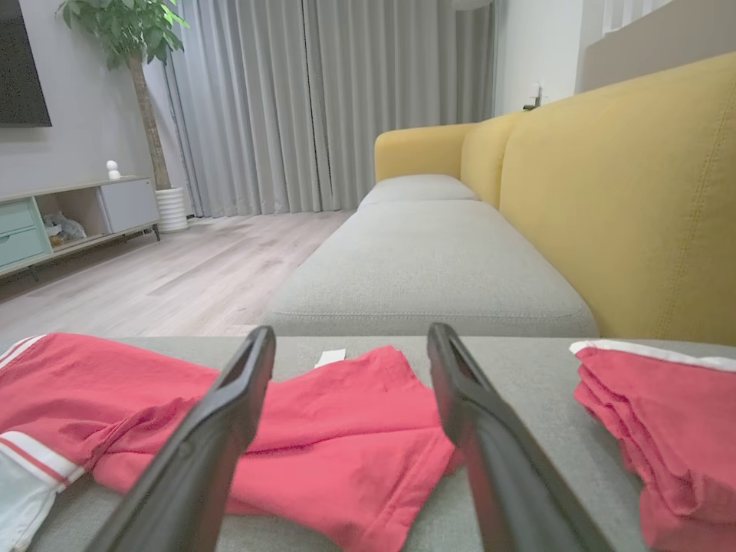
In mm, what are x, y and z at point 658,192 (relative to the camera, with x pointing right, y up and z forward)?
(395, 114, 536)

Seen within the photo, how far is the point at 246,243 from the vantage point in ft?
8.77

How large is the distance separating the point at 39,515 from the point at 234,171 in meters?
3.96

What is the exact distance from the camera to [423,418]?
26.7cm

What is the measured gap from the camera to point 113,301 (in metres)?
1.70

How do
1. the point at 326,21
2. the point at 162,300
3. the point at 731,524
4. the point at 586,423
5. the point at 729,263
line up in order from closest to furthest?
the point at 731,524 < the point at 586,423 < the point at 729,263 < the point at 162,300 < the point at 326,21

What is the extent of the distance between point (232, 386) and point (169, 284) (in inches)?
80.80

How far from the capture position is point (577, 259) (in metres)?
0.77

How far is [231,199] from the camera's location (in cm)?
389.6

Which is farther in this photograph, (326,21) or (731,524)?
(326,21)

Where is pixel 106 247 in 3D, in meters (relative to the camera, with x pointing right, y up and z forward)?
(-2.043, 0.229, 2.846)

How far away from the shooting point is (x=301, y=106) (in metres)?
3.57

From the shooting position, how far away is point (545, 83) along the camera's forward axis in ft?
6.49

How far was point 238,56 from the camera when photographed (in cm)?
349.2

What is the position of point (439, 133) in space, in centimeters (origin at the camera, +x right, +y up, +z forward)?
(49.0, 97.7, 272.0)

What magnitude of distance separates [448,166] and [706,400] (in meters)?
2.64

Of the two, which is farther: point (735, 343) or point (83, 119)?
point (83, 119)

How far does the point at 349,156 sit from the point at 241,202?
47.55 inches

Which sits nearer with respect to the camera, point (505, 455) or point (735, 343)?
point (505, 455)

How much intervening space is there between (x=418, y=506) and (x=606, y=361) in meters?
0.18

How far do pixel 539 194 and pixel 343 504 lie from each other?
3.399 feet

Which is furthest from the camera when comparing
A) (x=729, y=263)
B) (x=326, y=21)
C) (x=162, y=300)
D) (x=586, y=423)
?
(x=326, y=21)

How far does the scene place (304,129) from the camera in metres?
3.63
